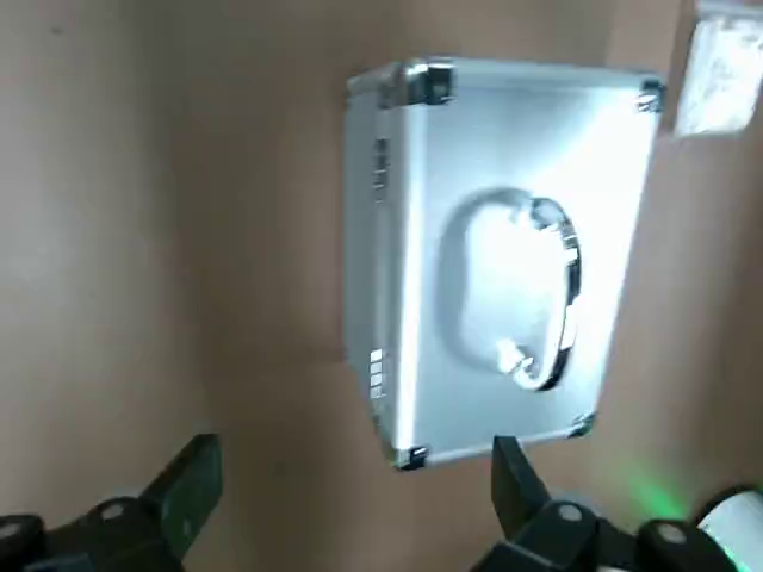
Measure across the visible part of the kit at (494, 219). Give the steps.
Real size ≈ 23.9 cm
Opposite edges: (477, 454), (507, 62)
Size in the image = √((507 - 477)² + (454 - 62)²) = 393 px
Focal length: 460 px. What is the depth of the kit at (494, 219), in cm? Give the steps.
Distance = focal length × real size / size in the image = 460 × 23.9 / 393 = 28.0 cm
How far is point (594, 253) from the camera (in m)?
0.283
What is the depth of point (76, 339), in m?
0.362
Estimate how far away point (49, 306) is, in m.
0.349
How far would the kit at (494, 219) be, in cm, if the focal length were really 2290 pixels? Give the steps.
Distance = focal length × real size / size in the image = 2290 × 23.9 / 393 = 139.3 cm
